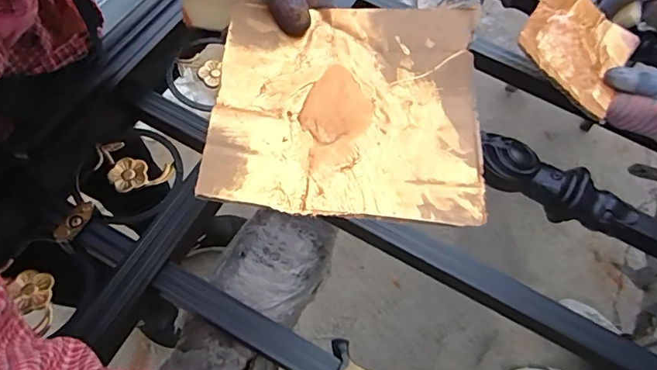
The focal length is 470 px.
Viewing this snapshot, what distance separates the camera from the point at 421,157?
0.271 m

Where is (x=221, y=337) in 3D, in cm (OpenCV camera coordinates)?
(-9.0, 12.8, 39.4)

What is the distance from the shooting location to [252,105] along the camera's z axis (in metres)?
0.276

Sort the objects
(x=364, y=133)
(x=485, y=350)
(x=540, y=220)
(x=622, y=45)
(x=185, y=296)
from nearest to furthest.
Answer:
(x=364, y=133) < (x=185, y=296) < (x=622, y=45) < (x=485, y=350) < (x=540, y=220)

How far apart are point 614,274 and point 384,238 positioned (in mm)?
1018

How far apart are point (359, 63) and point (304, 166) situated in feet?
0.261

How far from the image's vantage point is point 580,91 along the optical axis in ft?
1.498

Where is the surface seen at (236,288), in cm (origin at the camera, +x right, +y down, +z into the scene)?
(-8.1, 9.1, 41.2)

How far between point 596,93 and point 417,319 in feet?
2.620

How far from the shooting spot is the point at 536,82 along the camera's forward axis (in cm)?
55.3

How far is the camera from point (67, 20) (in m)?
0.431

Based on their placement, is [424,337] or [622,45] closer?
[622,45]

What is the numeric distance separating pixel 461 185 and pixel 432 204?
2.0 cm

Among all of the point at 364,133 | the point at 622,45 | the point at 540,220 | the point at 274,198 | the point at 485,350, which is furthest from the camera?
the point at 540,220

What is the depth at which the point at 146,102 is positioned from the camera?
1.544 ft

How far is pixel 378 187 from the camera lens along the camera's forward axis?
260mm

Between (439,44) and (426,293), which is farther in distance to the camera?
(426,293)

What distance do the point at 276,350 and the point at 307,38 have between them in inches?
9.32

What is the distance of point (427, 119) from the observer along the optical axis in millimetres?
282

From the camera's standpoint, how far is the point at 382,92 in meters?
0.289

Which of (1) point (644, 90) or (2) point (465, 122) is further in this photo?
(1) point (644, 90)

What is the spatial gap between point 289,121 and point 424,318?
38.53 inches

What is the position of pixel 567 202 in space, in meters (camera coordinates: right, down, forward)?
(0.232, 0.016, 0.470)
